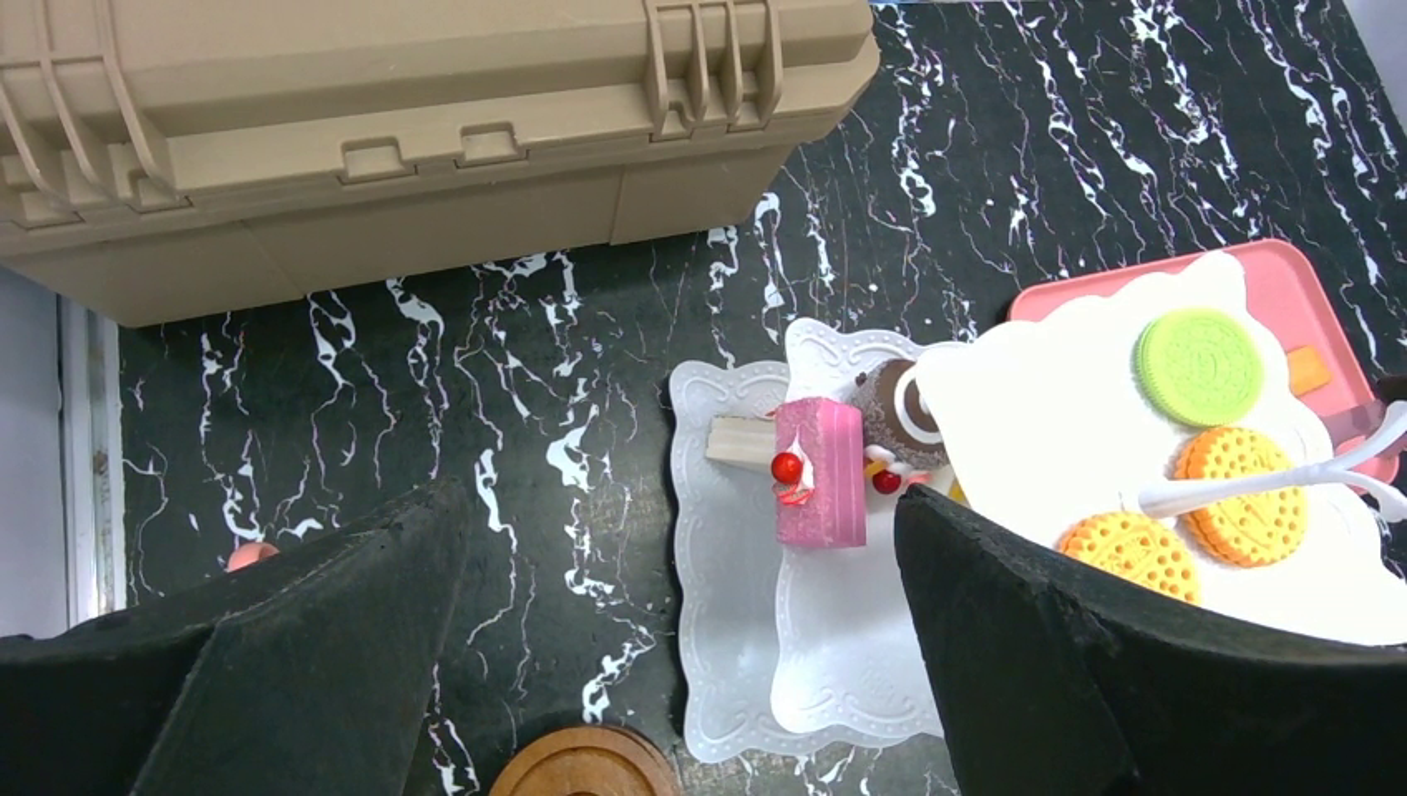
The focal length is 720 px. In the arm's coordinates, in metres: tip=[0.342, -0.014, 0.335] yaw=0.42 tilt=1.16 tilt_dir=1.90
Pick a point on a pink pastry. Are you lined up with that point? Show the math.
Pink pastry: at (818, 423)
Spot straight below the gripper: (583, 568)
Offset right in the image ≈ 0.092 m
Offset up in the image ≈ 0.055 m
Image right, in the arm's axes = (cos(yaw), sin(yaw)) = (cos(0.42), sin(0.42)) = (0.913, 0.408)
Image up, in the arm's axes = (-sin(yaw), cos(yaw)) = (-0.408, 0.913)
Move = offset right · image right + offset up · image up = 0.092 · (0.913, 0.408) + 0.055 · (-0.408, 0.913) = (0.062, 0.088) m
New position = tip + move = (0.342, -0.014) + (0.062, 0.088) = (0.404, 0.074) m
Distance to move = √(0.062² + 0.088²) = 0.108 m
Lined up (within 0.02 m)? 0.108 ≥ 0.02, so no
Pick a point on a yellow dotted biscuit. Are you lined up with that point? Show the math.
Yellow dotted biscuit: at (1120, 543)
Spot straight below the gripper: (583, 568)
Offset right in the image ≈ 0.153 m
Offset up in the image ≈ -0.005 m, after correcting for the viewing angle (in raw pixels, the point is above the landing spot)
Image right, in the arm's axes = (cos(yaw), sin(yaw)) = (cos(0.42), sin(0.42)) = (0.913, 0.408)
Image up, in the arm's axes = (-sin(yaw), cos(yaw)) = (-0.408, 0.913)
Move = offset right · image right + offset up · image up = 0.153 · (0.913, 0.408) + (-0.005) · (-0.408, 0.913) = (0.142, 0.058) m
New position = tip + move = (0.342, -0.014) + (0.142, 0.058) = (0.484, 0.044) m
Distance to move = √(0.142² + 0.058²) = 0.153 m
Lined up (within 0.02 m)? 0.153 ≥ 0.02, so no
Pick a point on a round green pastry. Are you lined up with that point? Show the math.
Round green pastry: at (1198, 365)
Spot straight below the gripper: (583, 568)
Offset right in the image ≈ 0.197 m
Offset up in the image ≈ 0.058 m
Image right, in the arm's axes = (cos(yaw), sin(yaw)) = (cos(0.42), sin(0.42)) = (0.913, 0.408)
Image up, in the arm's axes = (-sin(yaw), cos(yaw)) = (-0.408, 0.913)
Move = offset right · image right + offset up · image up = 0.197 · (0.913, 0.408) + 0.058 · (-0.408, 0.913) = (0.156, 0.133) m
New position = tip + move = (0.342, -0.014) + (0.156, 0.133) = (0.498, 0.119) m
Distance to move = √(0.156² + 0.133²) = 0.205 m
Lined up (within 0.02 m)? 0.205 ≥ 0.02, so no
